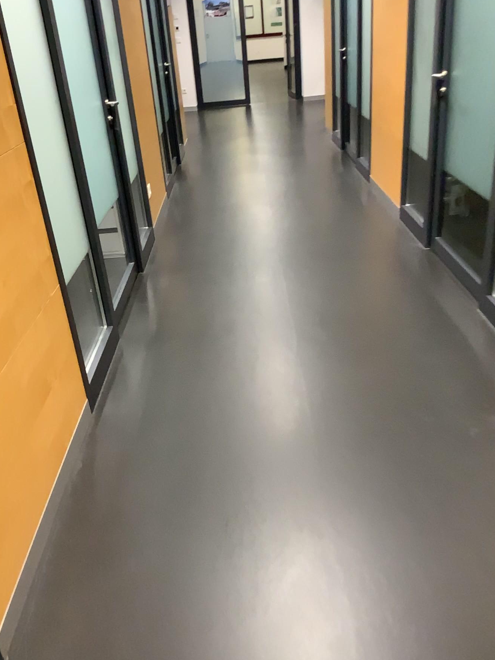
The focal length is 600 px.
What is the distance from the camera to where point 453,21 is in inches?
123

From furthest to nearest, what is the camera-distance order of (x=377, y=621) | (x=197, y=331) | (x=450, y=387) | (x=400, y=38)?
(x=400, y=38) > (x=197, y=331) > (x=450, y=387) > (x=377, y=621)

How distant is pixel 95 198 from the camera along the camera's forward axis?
330 centimetres

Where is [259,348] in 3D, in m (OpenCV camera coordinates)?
(0.06, 0.08, 2.80)

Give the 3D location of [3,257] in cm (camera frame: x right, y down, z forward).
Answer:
(-68, -20, 166)

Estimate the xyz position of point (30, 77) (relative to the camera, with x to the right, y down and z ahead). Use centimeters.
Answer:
(-75, -88, 207)

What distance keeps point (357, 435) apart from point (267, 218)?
270cm

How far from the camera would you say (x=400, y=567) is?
5.42 ft

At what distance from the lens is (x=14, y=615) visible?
1592 millimetres

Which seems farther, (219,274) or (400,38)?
(400,38)

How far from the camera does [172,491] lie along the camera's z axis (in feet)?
6.53

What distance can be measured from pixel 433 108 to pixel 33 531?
2958 millimetres

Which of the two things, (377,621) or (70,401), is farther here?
(70,401)

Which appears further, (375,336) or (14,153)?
(375,336)

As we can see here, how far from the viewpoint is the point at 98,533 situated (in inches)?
72.8

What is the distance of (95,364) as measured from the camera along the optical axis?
265cm

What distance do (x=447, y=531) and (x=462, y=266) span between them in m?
1.98

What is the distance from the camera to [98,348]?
277 cm

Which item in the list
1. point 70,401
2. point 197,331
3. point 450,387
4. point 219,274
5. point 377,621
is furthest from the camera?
point 219,274

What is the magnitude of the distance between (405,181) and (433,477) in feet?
8.98

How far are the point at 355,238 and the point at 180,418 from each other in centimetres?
219

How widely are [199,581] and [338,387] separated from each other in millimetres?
1046

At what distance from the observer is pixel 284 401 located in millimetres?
2402
